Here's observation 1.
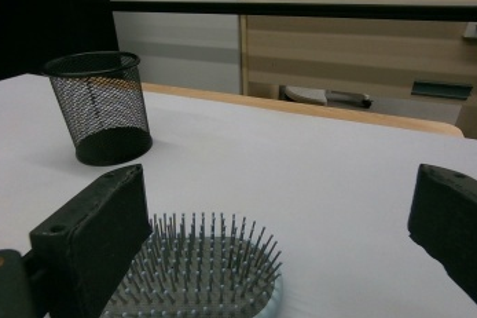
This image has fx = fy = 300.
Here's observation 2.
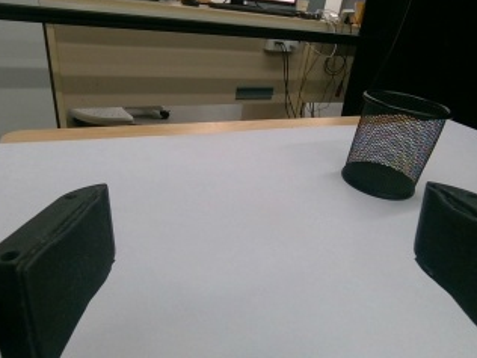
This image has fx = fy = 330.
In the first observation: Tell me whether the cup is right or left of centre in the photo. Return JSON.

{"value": "left"}

